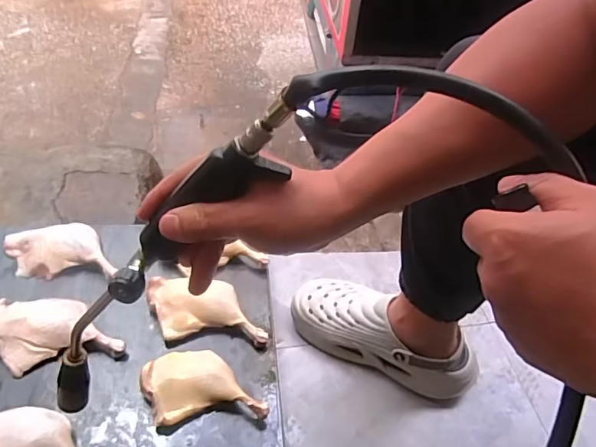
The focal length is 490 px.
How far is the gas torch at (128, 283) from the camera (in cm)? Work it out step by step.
Edge pixels: (295, 108), (58, 375)
Physical size ≈ 27.2 cm
Size in the image = √((295 - 58)² + (375 - 108)²) = 357 px
Distance = focal length × physical size / size in the image = 490 × 27.2 / 357 = 37.3 cm
